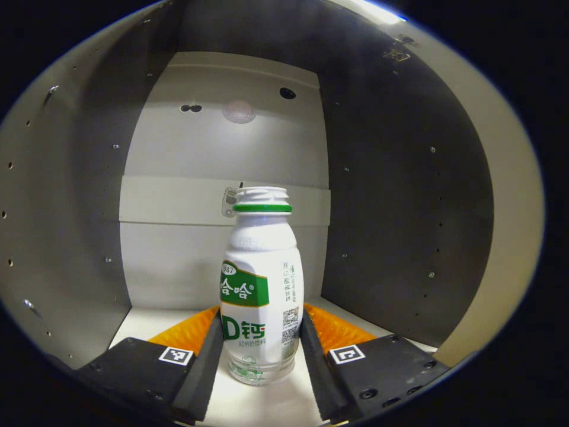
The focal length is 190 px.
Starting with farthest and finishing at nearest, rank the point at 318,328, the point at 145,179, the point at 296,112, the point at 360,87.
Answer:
the point at 296,112 > the point at 360,87 > the point at 145,179 > the point at 318,328

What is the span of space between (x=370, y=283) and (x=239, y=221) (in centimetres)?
23.0

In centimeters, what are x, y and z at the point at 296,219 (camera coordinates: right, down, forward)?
(2.0, 1.2, 32.2)

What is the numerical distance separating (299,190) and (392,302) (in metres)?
0.250

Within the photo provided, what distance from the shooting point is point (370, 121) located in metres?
0.248

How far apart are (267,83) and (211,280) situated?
442 millimetres

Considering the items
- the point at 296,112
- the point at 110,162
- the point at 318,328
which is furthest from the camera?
the point at 296,112

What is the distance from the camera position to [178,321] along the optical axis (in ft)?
0.690

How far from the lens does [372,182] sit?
257mm

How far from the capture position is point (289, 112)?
0.333 meters

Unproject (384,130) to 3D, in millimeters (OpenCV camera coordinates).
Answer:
(150, -135, 225)

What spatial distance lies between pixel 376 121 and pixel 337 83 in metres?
0.173

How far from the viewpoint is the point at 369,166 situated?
0.858 feet

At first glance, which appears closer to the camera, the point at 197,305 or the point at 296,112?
the point at 197,305

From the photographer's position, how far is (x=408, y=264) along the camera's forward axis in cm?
18.9

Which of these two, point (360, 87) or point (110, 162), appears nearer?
point (110, 162)

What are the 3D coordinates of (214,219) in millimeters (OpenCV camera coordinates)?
(-102, 10, 266)

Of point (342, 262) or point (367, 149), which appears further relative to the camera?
point (342, 262)

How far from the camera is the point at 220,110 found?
271mm

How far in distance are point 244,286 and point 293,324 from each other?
5.0cm

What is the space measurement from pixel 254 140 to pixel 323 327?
0.309 meters

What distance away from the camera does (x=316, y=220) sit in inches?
13.44

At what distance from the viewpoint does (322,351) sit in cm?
7.3
